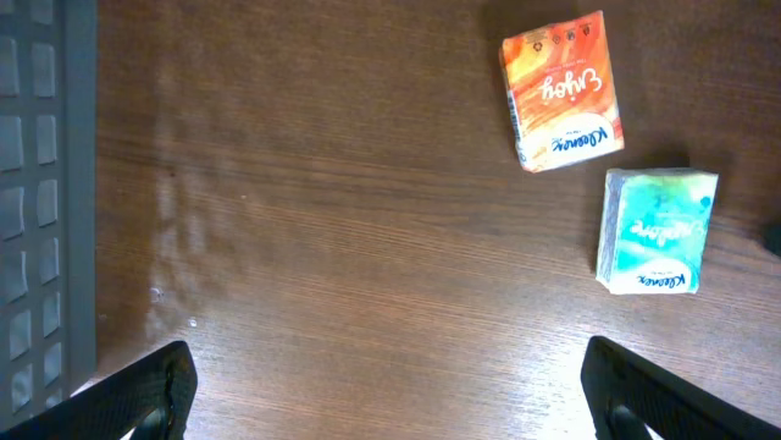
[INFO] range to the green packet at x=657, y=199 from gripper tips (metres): 0.20
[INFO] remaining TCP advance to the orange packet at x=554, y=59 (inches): 6
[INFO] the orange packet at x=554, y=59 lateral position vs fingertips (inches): right: 3
